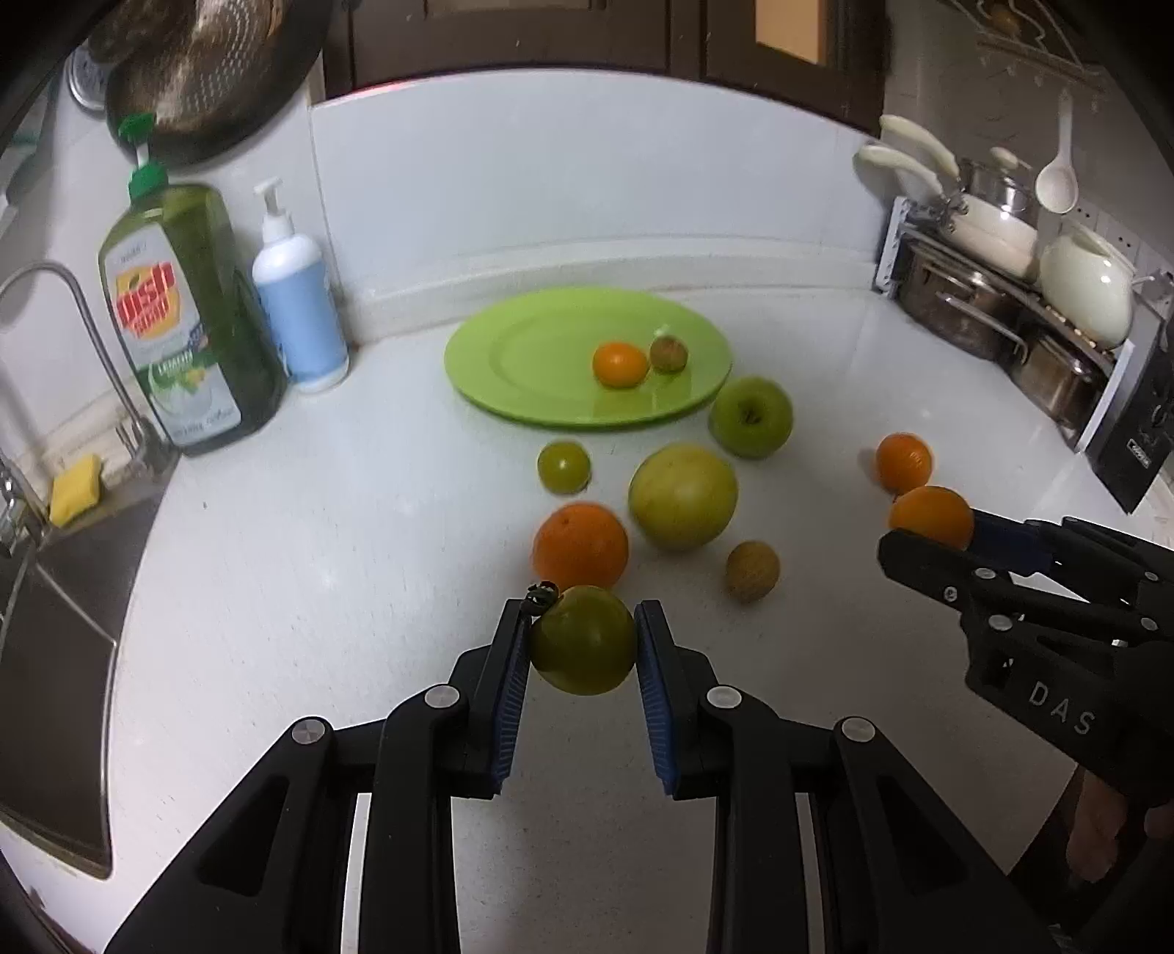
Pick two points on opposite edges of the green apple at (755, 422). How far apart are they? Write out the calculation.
True span ≈ 4.7 cm
Edges: (725, 385), (777, 450)
Apparent span = √((777 − 725)² + (450 − 385)²) = 83 px
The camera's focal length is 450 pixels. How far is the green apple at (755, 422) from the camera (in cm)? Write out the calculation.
Depth = focal length × true span / apparent span = 450 × 4.7 / 83 = 25.5 cm
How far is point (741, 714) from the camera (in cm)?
7.0
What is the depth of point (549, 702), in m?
0.17
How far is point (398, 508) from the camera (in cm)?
23.8
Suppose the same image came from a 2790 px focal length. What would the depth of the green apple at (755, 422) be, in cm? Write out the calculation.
Depth = focal length × true span / apparent span = 2790 × 4.7 / 83 = 158.0 cm
